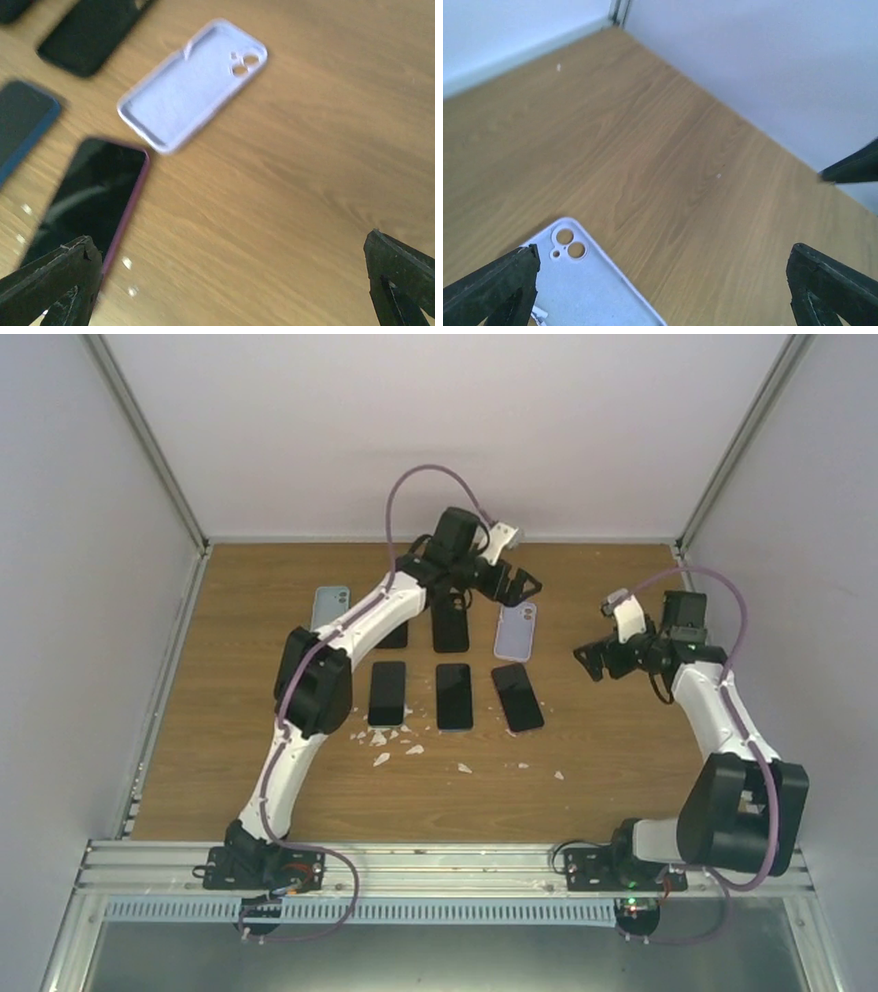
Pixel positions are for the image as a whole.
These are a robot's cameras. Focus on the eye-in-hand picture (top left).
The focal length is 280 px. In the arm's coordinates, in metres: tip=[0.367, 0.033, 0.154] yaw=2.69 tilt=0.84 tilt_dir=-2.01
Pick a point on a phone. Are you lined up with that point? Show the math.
Phone: at (87, 197)
Where the gripper would land if lowered vertically: (234, 261)
Gap right in the picture ≈ -0.128 m
Gap up in the picture ≈ 0.051 m
Picture right, in the arm's axes = (cos(yaw), sin(yaw)) = (cos(2.69), sin(2.69)) = (-0.900, 0.436)
Picture up, in the arm's axes = (-sin(yaw), cos(yaw)) = (-0.436, -0.900)
Move = gap right × picture right + gap up × picture up = -0.128 × (-0.900, 0.436) + 0.051 × (-0.436, -0.900) = (0.093, -0.102) m
New position = tip + move = (0.367, 0.033) + (0.093, -0.102) = (0.460, -0.069) m
Distance to move = √(0.093² + (-0.102)²) = 0.138 m
Lined up (within 0.02 m)? 0.138 ≥ 0.02, so no
